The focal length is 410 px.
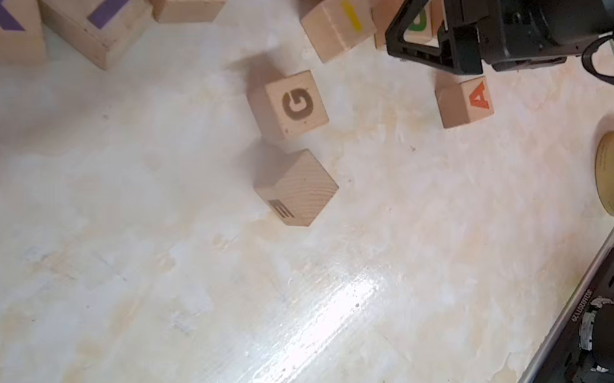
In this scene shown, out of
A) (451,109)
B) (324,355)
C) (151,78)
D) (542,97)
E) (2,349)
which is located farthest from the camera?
(542,97)

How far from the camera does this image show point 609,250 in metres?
0.419

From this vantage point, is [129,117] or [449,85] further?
[449,85]

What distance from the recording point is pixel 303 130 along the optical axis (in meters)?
0.232

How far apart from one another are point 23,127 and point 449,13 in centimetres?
19.6

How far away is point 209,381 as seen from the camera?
236 millimetres

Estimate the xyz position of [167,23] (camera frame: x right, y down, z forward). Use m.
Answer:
(-0.069, -0.082, 0.235)

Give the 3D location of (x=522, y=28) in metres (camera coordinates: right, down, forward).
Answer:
(0.095, -0.068, 0.167)

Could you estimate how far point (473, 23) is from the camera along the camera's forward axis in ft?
0.571

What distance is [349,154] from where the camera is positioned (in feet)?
0.909

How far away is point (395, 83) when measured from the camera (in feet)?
0.969

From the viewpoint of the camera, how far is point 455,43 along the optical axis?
190 millimetres

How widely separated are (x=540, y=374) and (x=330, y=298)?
0.785 ft

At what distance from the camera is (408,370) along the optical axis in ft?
0.953

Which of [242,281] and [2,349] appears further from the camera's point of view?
[242,281]

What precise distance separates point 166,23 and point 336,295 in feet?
0.572

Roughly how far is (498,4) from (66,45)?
0.642ft

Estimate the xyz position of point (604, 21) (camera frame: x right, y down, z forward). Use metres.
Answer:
(0.121, -0.065, 0.148)

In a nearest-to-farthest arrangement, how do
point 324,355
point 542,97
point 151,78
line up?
point 151,78
point 324,355
point 542,97

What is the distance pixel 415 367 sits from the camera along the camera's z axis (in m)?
0.294

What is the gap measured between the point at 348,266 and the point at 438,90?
0.147 metres

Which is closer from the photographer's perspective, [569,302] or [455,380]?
[455,380]

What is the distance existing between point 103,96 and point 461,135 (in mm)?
242
